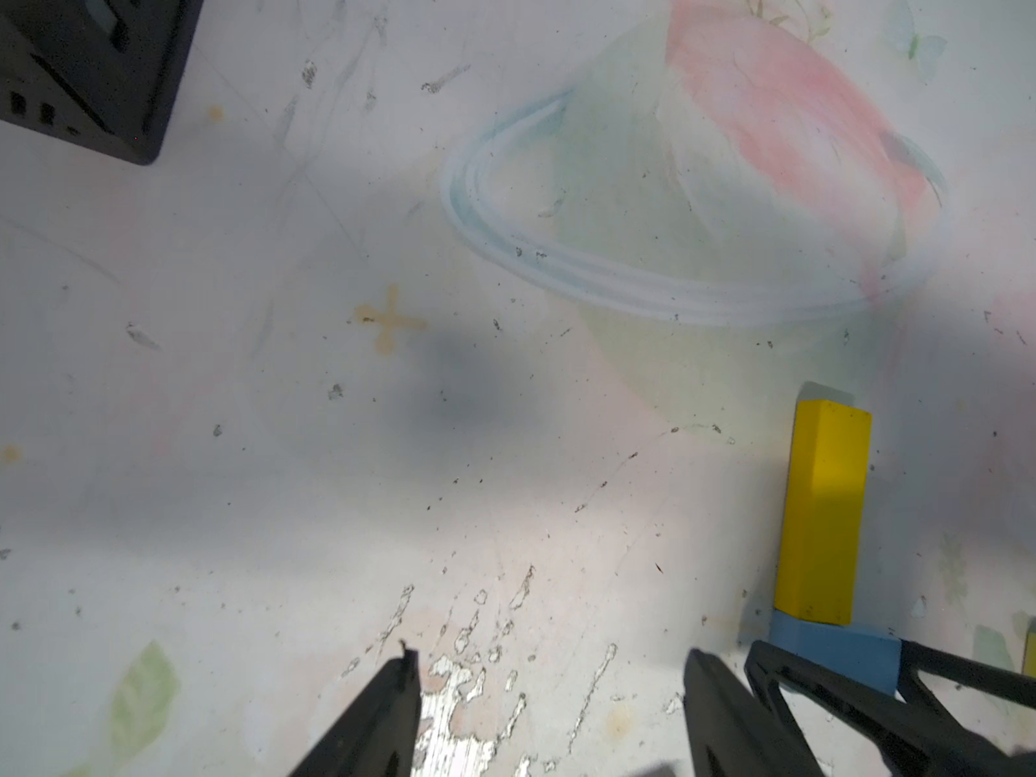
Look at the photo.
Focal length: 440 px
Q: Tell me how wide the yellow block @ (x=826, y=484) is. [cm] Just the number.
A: 3.3
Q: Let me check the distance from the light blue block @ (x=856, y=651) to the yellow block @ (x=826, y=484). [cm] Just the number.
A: 6.8
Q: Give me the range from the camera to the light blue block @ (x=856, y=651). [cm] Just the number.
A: 18.8
